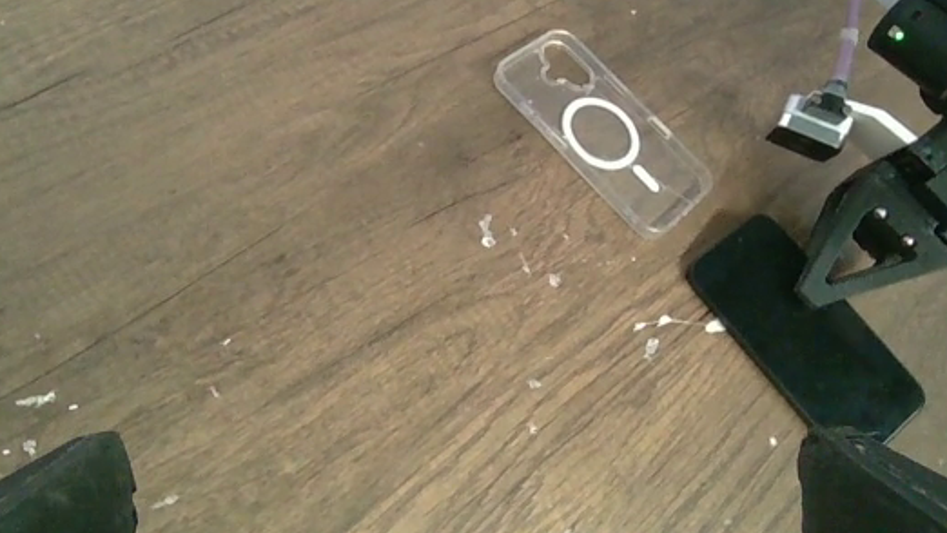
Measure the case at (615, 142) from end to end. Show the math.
Real size ≈ 15.4 cm
Endpoints: (523, 48), (685, 214)
Apparent size = √((685 − 523)² + (214 − 48)²) = 232 px
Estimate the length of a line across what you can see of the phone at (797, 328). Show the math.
Real size ≈ 14.9 cm
Endpoints: (721, 241), (892, 436)
Apparent size = √((892 − 721)² + (436 − 241)²) = 259 px
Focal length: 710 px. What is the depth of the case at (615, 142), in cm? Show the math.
Distance = focal length × real size ÷ apparent size = 710 × 15.4 ÷ 232 = 47.1 cm
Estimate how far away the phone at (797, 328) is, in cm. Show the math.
Distance = focal length × real size ÷ apparent size = 710 × 14.9 ÷ 259 = 40.8 cm
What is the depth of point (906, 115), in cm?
58.3
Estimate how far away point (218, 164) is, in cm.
38.2
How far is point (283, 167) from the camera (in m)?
0.393
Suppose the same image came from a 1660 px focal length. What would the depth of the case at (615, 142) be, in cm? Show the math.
Distance = focal length × real size ÷ apparent size = 1660 × 15.4 ÷ 232 = 110.2 cm
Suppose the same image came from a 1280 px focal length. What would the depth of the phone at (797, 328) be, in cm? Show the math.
Distance = focal length × real size ÷ apparent size = 1280 × 14.9 ÷ 259 = 73.6 cm
